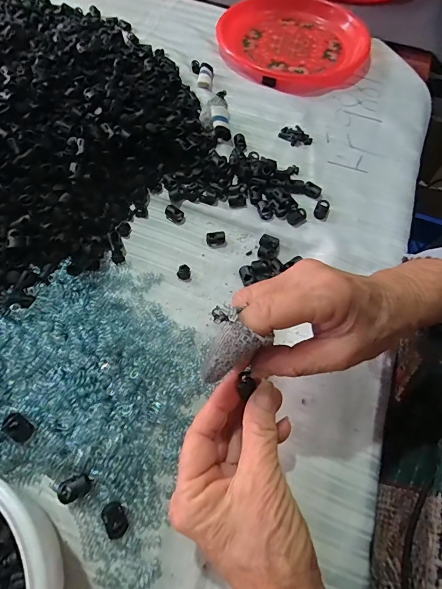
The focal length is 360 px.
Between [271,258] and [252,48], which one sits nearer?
[271,258]

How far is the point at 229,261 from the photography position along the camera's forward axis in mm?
367

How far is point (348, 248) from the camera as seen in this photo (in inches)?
14.21

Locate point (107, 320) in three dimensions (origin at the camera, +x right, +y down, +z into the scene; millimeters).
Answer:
(-97, 21, 316)

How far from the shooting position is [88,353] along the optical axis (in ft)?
0.96

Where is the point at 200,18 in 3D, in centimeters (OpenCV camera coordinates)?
(-3.2, -44.6, 53.8)

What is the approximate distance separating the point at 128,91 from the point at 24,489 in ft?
1.27

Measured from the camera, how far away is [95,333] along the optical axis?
1.001 feet

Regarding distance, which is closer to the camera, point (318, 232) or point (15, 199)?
point (15, 199)

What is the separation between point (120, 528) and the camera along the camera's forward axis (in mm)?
263

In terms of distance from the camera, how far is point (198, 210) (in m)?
0.39

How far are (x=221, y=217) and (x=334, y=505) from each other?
0.889 ft

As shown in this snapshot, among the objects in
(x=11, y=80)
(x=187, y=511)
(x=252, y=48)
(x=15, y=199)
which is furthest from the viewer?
(x=252, y=48)

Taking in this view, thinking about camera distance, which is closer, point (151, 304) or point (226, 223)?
point (151, 304)

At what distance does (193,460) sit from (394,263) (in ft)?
0.85

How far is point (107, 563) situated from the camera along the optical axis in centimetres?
26.3

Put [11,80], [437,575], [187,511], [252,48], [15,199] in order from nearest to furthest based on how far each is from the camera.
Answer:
1. [187,511]
2. [437,575]
3. [15,199]
4. [11,80]
5. [252,48]

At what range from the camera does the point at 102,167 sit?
1.205 feet

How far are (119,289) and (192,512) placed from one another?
19.9cm

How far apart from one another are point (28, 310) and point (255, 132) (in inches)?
12.96

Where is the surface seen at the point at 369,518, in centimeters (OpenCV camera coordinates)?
(10.8, 15.9, 28.0)

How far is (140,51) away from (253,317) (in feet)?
1.53

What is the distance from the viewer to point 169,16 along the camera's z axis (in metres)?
0.54
